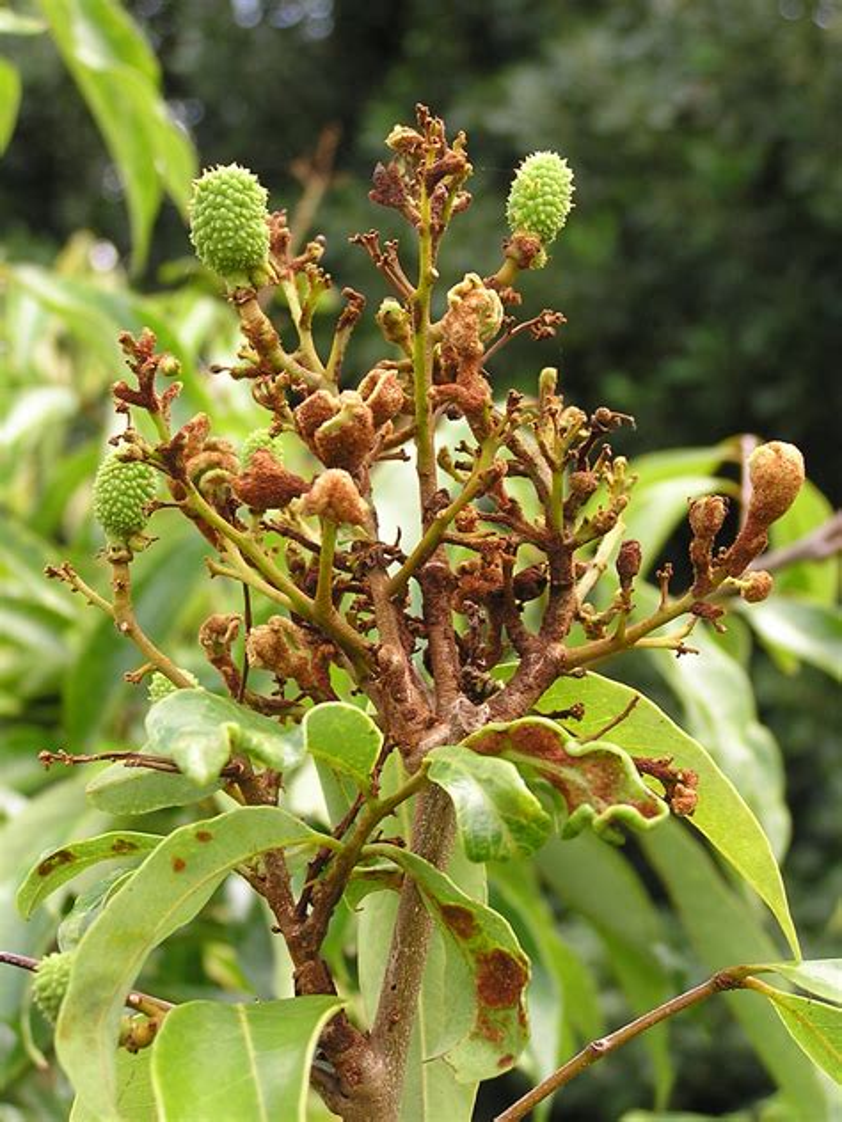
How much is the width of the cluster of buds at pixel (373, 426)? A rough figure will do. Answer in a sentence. Side to side, the width of the cluster of buds at pixel (373, 426) is about 4 inches.
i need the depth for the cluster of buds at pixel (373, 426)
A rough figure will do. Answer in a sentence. The cluster of buds at pixel (373, 426) has a depth from the camera of 16 inches.
